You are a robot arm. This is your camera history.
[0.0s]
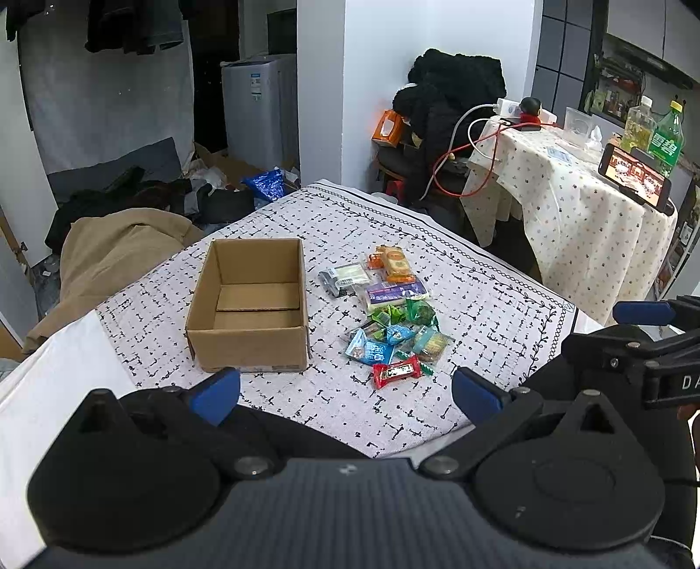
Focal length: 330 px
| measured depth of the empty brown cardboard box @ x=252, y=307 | 51.2 cm |
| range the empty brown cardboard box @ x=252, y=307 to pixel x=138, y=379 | 22.1 cm |
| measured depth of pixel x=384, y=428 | 38.4 cm |
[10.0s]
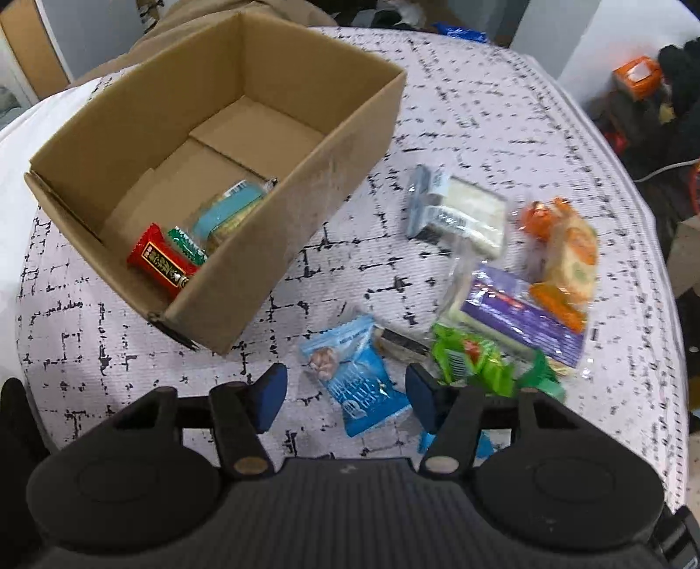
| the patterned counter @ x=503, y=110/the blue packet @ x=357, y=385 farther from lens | the patterned counter |
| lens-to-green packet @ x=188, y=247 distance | 18.6 cm |
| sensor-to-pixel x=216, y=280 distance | 11.9 cm |
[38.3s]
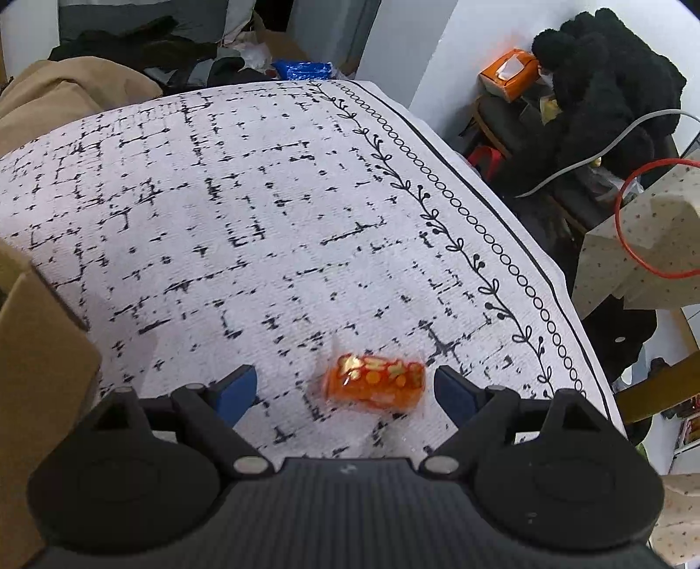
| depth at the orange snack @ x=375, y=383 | 14.5 cm |
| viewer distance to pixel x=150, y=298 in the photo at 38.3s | 15.7 cm |
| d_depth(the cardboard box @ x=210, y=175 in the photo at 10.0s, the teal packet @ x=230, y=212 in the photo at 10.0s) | 3.4 cm |
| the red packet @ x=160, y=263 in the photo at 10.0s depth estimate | 17.6 cm |
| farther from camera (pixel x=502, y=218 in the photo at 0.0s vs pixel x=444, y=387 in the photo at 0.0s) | pixel x=502, y=218 in the photo at 0.0s |
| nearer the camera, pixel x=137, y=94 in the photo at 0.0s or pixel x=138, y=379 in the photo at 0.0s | pixel x=138, y=379 in the photo at 0.0s |
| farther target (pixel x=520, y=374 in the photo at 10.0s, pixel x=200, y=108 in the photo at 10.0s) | pixel x=200, y=108 in the photo at 10.0s |
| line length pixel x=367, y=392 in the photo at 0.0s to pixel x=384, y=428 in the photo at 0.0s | 5.7 cm |
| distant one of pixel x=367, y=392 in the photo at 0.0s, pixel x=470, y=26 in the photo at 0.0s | pixel x=470, y=26 in the photo at 0.0s |
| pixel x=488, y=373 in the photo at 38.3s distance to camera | 18.6 cm |
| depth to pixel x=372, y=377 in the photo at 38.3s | 14.6 cm |
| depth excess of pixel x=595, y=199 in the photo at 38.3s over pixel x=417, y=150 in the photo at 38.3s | 20.6 cm |
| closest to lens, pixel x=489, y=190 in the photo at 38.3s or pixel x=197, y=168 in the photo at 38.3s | pixel x=197, y=168 in the photo at 38.3s |
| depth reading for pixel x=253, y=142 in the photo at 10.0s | 23.2 cm |
